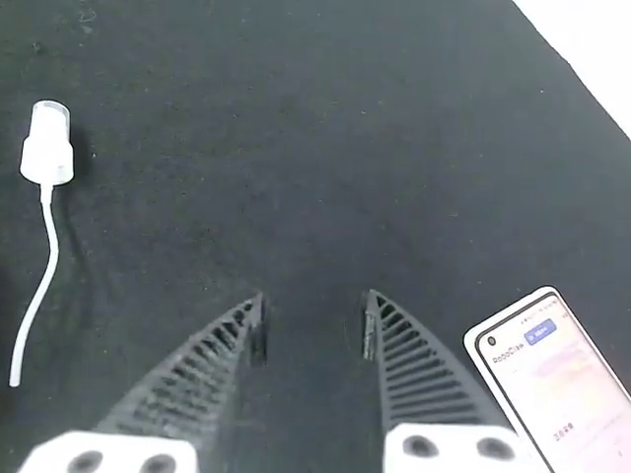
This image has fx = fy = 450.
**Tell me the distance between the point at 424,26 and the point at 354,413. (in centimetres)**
approx 26.7 centimetres

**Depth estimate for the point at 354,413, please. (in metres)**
I'd estimate 0.219 metres.

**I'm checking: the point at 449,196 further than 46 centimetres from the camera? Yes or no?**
no

